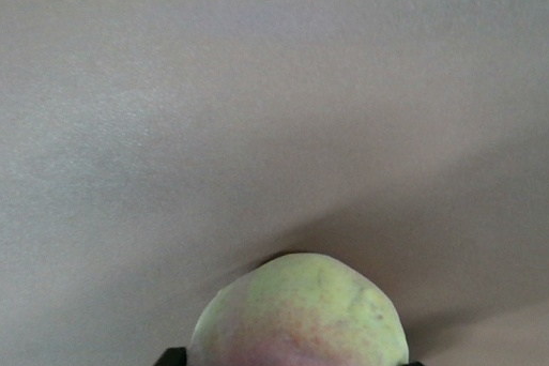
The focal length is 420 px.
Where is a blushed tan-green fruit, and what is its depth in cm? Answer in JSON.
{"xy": [299, 346], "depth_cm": 12.6}
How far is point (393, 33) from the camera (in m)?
0.139
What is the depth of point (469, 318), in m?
0.172
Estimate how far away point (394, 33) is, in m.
0.139
